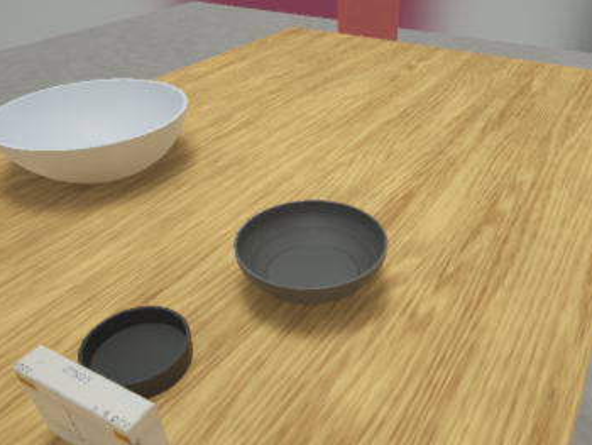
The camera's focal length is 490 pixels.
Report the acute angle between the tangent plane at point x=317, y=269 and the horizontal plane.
0°
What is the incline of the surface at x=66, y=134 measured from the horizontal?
42°
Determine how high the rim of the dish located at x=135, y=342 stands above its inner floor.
1.1 centimeters
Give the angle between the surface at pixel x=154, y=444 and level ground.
90°
